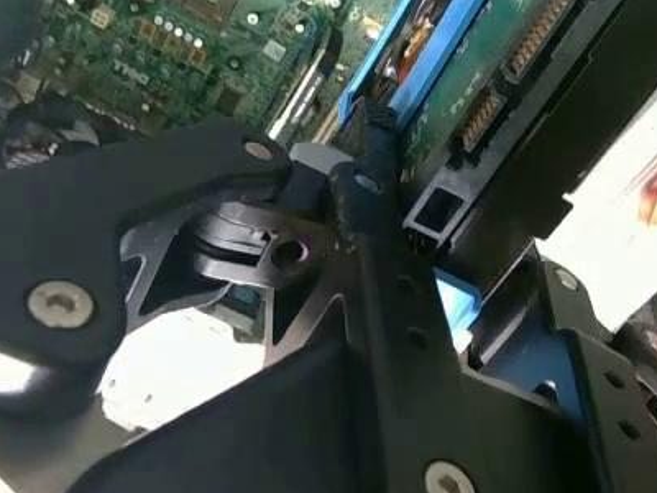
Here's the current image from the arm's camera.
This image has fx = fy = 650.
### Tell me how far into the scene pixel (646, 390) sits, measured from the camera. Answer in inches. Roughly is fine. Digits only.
4

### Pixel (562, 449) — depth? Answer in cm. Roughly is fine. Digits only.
8

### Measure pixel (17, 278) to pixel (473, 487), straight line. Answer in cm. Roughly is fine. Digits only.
5

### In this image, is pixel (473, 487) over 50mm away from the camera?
Yes

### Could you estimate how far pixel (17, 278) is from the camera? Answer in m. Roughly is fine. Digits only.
0.07

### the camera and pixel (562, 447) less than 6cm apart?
No

